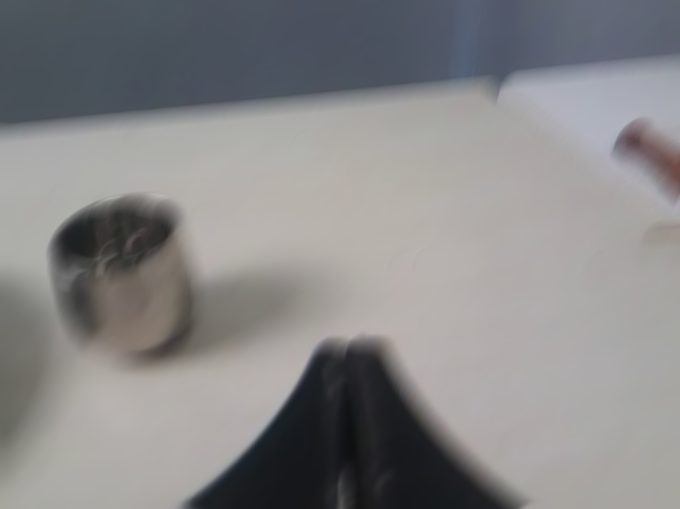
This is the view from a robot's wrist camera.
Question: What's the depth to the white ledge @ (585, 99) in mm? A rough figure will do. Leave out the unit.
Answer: 629

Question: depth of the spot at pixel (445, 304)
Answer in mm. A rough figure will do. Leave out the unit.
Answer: 396

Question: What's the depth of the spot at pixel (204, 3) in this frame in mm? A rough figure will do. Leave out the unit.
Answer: 811

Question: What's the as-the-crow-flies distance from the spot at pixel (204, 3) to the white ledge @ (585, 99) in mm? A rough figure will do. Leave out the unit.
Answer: 518

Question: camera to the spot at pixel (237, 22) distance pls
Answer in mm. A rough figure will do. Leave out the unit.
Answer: 833

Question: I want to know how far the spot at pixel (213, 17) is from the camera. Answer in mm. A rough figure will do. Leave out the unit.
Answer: 824

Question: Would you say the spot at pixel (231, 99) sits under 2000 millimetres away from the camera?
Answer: yep

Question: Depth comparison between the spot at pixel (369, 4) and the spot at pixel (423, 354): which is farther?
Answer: spot at pixel (369, 4)

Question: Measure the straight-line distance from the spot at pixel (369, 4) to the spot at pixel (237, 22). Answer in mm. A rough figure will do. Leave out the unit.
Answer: 193

